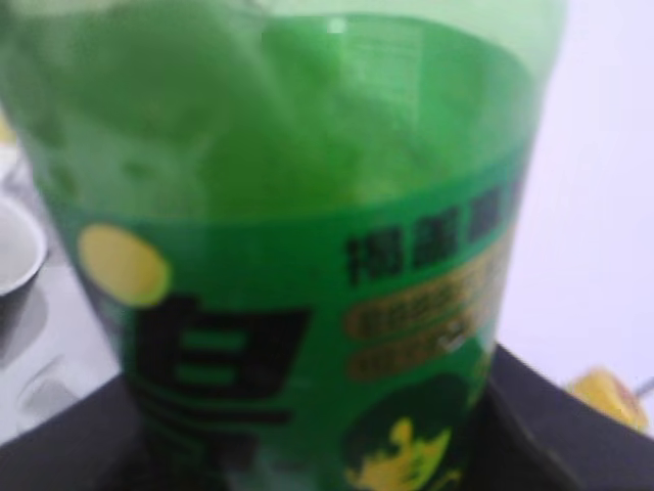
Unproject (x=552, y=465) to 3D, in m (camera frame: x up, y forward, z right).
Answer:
(-0.028, 0.058, 0.026)

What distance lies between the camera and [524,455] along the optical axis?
6.4 cm

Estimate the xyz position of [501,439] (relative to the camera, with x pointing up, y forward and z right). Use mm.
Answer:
(-30, 72, 24)

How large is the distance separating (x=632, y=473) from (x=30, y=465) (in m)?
0.069

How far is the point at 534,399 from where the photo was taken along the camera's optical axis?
7.6cm

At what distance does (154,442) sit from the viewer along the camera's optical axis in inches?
2.77

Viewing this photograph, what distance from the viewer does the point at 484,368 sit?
0.279 ft

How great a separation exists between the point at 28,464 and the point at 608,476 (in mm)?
66

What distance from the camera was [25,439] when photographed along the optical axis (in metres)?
0.065

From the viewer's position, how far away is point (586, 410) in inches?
2.89

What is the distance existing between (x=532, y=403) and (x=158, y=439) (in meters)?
0.054

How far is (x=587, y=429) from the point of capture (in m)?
0.068

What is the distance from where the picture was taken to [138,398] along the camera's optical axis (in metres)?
0.076

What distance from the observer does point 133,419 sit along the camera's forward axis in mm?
70

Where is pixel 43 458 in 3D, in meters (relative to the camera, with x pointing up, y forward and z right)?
(-0.028, 0.060, -0.034)
